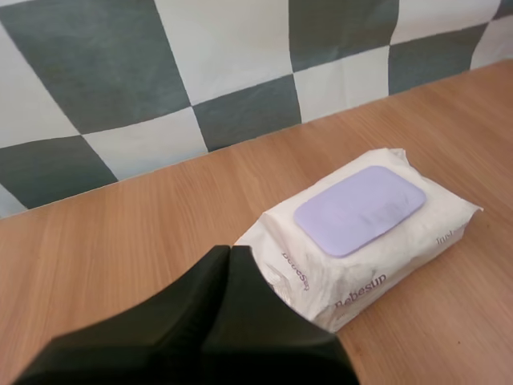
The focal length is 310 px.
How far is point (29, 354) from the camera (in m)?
0.307
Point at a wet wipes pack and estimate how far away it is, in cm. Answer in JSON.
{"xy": [339, 242], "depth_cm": 25.5}
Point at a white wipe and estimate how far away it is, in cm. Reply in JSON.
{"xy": [329, 289], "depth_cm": 24.0}
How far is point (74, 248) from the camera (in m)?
0.395
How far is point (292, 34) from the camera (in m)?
0.414
